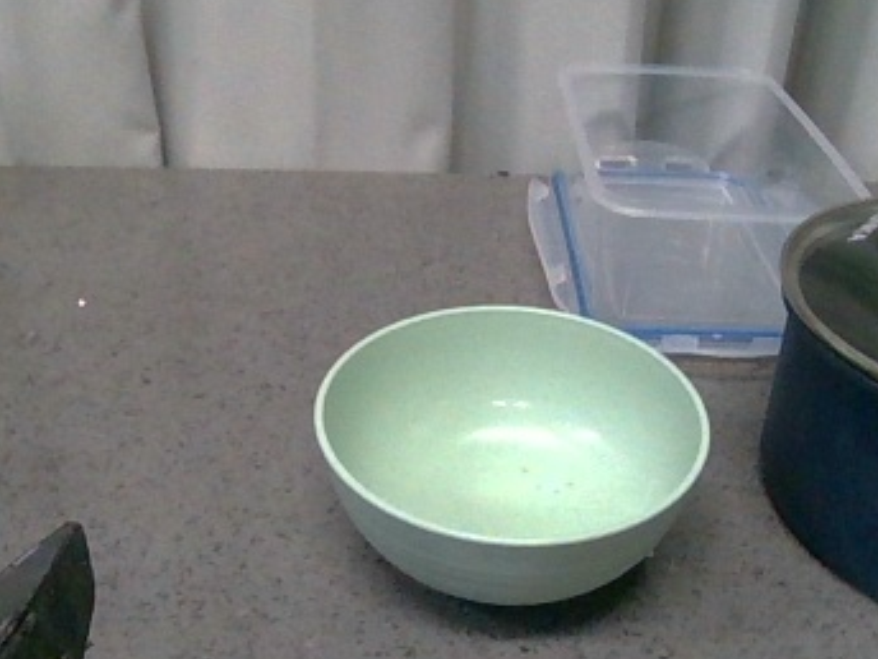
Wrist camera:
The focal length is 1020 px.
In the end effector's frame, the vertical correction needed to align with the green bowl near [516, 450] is 18.4 cm down.
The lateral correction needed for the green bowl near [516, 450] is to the right.
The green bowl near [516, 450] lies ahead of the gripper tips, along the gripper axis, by 25.8 cm.
